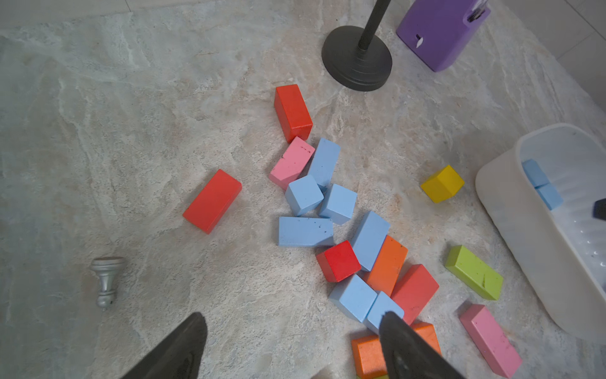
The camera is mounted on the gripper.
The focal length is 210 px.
the green brick @ column 468, row 267 width across: 3.3 cm
range the green brick @ column 468, row 267 to the pink brick @ column 503, row 359: 8.7 cm
